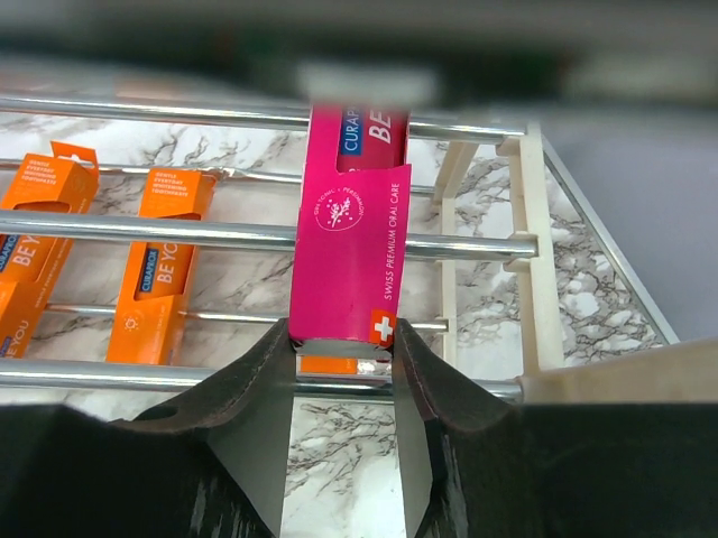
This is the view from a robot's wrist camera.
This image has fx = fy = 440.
The orange carton at pixel (153, 302) lies to the gripper's left.
For the fingertips to be even with the orange carton at pixel (153, 302), the arm must advance 9cm.
Measured along the approach axis, the fingertips are short of the pink toothpaste box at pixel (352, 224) by 2cm.
